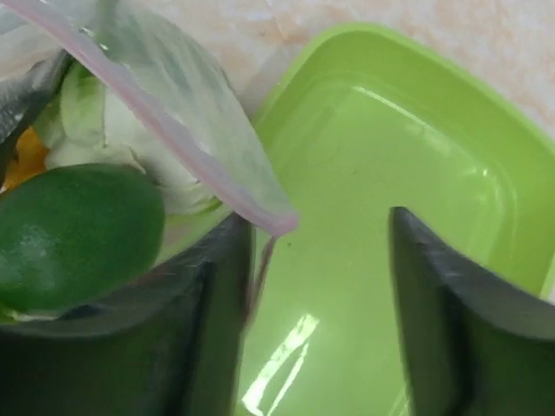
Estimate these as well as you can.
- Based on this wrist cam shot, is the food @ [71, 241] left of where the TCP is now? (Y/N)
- Y
